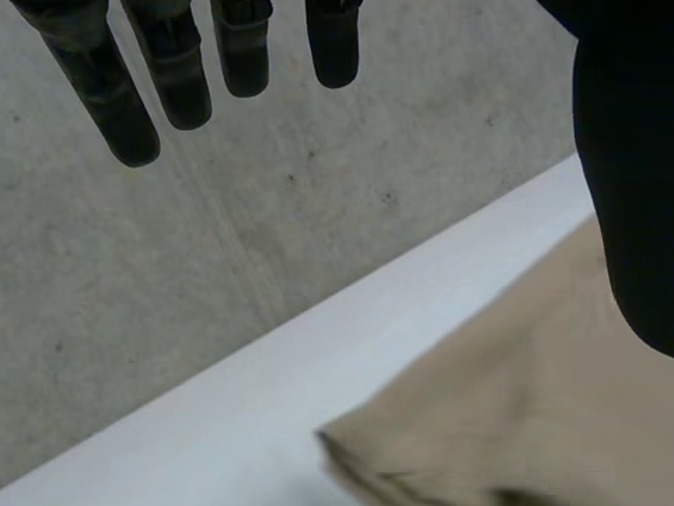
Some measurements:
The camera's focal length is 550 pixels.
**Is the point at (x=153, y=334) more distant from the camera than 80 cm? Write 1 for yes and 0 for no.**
0

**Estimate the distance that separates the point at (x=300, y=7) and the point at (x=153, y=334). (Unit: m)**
Looks like 0.41 m.

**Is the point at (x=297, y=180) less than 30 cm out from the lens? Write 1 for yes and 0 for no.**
0

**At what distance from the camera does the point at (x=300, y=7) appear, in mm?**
Depth: 662 mm.

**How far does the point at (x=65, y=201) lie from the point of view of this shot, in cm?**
56 cm.

